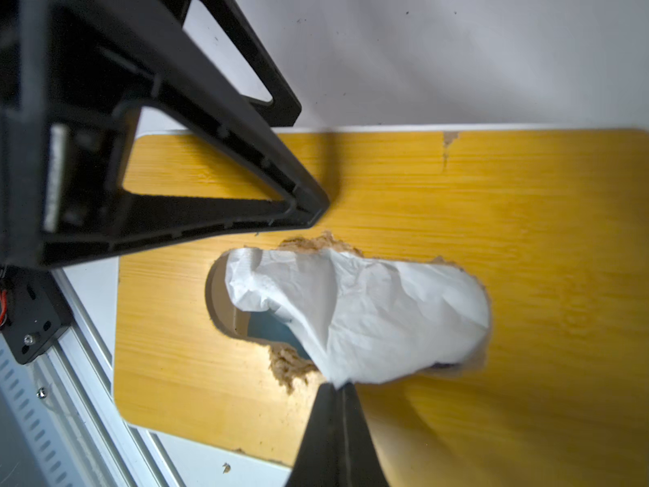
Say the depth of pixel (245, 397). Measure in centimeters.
Approximately 11.6 centimeters
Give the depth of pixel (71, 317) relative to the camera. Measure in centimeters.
Approximately 27.1 centimeters
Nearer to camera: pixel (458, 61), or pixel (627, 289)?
Pixel (627, 289)
